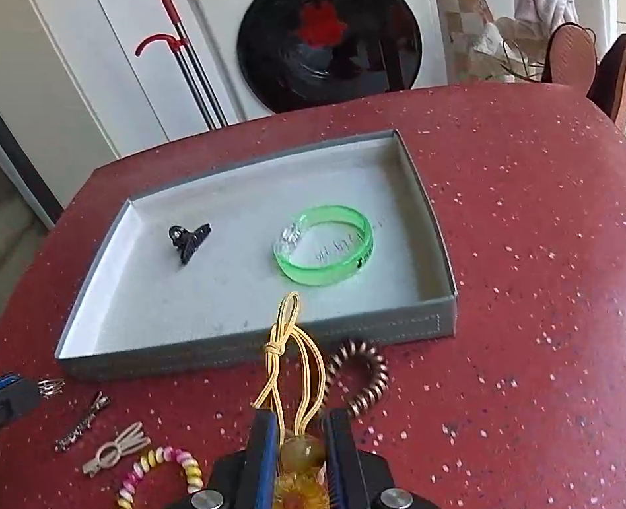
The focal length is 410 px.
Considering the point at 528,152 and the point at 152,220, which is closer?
the point at 528,152

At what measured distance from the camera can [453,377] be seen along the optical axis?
0.22 metres

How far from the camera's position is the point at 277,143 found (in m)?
0.48

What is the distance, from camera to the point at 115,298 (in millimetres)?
345

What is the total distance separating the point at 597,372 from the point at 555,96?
0.40 m

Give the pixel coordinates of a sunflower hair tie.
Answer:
[300,504]

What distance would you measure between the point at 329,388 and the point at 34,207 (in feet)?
3.81

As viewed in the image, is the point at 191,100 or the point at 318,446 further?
the point at 191,100

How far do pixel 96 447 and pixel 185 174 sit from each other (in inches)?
13.67

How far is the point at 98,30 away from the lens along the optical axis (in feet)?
2.88

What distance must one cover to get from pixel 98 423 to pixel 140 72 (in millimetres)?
1115

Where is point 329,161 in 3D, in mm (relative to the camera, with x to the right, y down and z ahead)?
(16, -90, 385)

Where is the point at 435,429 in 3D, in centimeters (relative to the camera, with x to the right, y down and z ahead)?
(6.7, 9.2, 19.7)

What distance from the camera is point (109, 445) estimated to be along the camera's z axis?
22.9cm

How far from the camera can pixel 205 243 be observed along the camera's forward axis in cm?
36.0

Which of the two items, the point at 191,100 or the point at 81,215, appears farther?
the point at 191,100

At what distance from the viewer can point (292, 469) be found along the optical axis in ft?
0.32

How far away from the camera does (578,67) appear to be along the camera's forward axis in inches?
22.56
